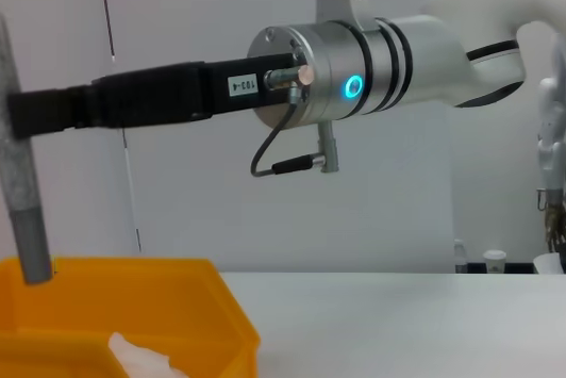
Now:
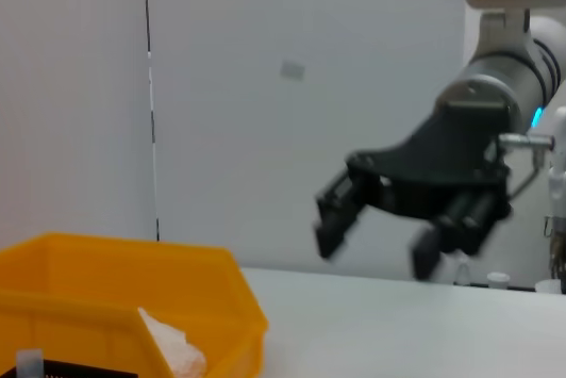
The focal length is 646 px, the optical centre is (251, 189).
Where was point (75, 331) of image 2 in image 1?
[37, 371]
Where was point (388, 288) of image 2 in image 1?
[387, 282]
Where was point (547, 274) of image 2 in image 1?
[544, 247]
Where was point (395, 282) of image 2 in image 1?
[391, 274]
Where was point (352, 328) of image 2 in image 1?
[353, 330]
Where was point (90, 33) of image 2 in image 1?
[45, 35]
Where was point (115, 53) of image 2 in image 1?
[75, 56]
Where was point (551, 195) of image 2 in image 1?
[542, 167]
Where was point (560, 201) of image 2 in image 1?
[551, 173]
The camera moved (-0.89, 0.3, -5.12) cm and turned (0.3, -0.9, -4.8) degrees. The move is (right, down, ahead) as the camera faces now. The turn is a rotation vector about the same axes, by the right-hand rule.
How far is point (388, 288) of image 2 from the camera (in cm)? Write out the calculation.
Same point in image 1: (387, 282)
Lens distortion: small
Without the rotation = (387, 282) rotated by (-0.3, 0.9, 4.8) degrees = (389, 297)
Disparity in y = 297 - 288 = 9 px, too small to triangulate
Depth: about 77.2 cm
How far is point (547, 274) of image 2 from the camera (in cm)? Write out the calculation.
Same point in image 1: (544, 247)
Lens distortion: small
Without the rotation = (544, 247) rotated by (-0.3, 0.9, 4.8) degrees = (550, 276)
Disparity in x = 550 - 547 = 3 px, too small to triangulate
Depth: about 228.9 cm
